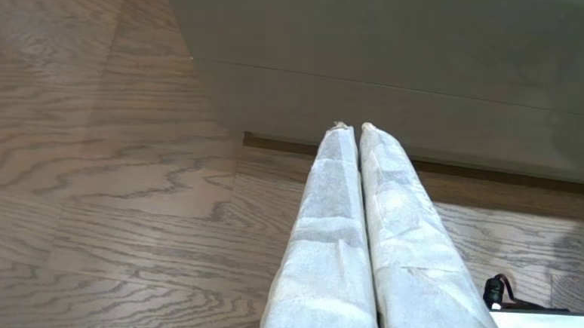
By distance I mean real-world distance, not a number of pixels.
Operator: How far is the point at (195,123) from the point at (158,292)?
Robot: The distance is about 0.322 metres.
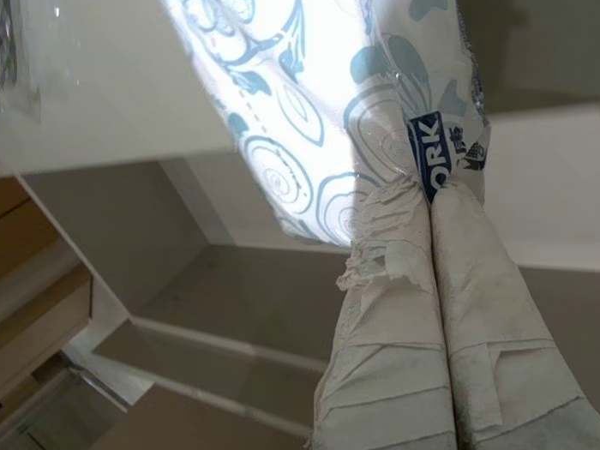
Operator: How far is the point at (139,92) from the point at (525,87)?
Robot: The distance is about 0.249 metres.
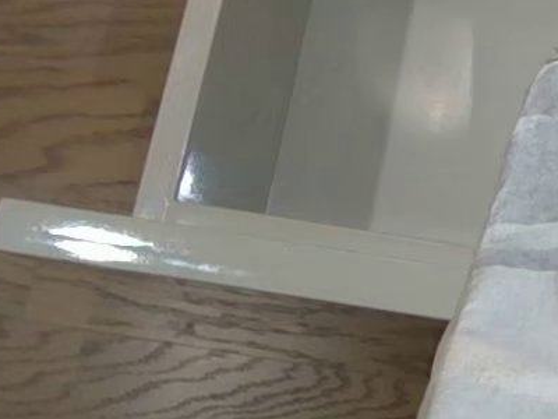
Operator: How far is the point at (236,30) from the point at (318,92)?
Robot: The distance is about 0.123 metres.
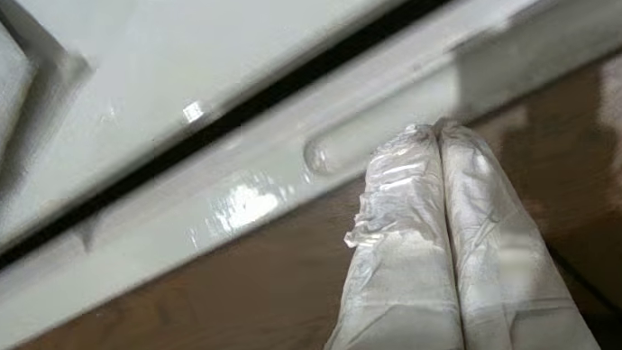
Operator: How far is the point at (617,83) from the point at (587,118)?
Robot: The distance is about 0.052 metres.
